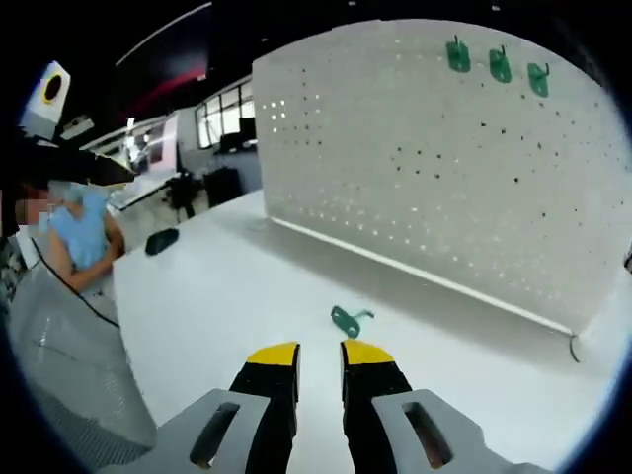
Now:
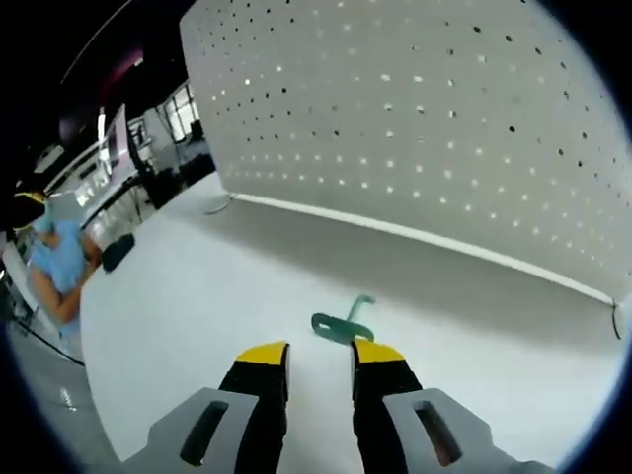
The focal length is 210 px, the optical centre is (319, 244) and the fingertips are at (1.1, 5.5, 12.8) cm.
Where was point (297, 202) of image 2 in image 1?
[327, 235]
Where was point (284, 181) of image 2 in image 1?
[317, 217]
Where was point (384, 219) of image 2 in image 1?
[391, 258]
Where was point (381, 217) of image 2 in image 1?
[388, 256]
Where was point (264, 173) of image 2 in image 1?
[304, 209]
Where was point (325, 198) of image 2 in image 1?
[348, 236]
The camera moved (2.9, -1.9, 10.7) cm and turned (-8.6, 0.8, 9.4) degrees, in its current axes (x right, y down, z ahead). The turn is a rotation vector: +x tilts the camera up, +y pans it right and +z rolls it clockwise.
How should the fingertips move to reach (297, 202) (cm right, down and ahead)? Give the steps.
Same point in image 1: (327, 235)
Lens distortion: small
With the camera's turn undone = (327, 235) rotated by (8.6, -0.8, -9.4) degrees = (320, 202)
Shift in x = 320 − 297 = 23 px
Pixels from centre = 320 − 319 = 1 px
Depth = (focal length × move right − pixels from centre × move ahead) / shift = (210 × 2.9 − 1 × 10.7) / 23 = (609 − 10.7) / 23 = 598.3 / 23 = 26.0 cm
Right of the camera = (x − centre x) × depth / focal length = (297 − 319) × 26.0 / 210 = -2.7 cm
Down from the camera = (y − centre y) × depth / focal length = (202 − 244) × 26.0 / 210 = -5.2 cm
Offset = (right, down, depth) − fingertips = (-2.7, -5.2, 26.0) − (1.1, 5.5, 12.8) = (-3.8, -10.7, 13.2) cm
Between the fingers? no
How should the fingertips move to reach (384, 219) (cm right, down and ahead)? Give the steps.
Same point in image 1: (391, 258)
Lens distortion: small
With the camera's turn undone = (391, 258) rotated by (8.6, -0.8, -9.4) degrees = (387, 215)
Shift in y = 215 − 219 = -4 px, too small to triangulate
Depth ≈ 21.1 cm
Right of the camera ≈ 6.8 cm
Down from the camera ≈ -2.6 cm
Offset = (right, down, depth) − fingertips = (6.8, -2.6, 21.1) − (1.1, 5.5, 12.8) = (5.7, -8.1, 8.3) cm
Between the fingers? no
